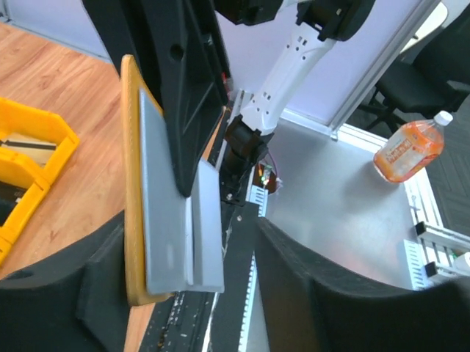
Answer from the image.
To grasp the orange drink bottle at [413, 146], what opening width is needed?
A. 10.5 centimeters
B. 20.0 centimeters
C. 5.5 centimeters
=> A.
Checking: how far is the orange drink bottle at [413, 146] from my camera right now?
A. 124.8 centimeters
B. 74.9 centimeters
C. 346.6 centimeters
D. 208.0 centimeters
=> B.
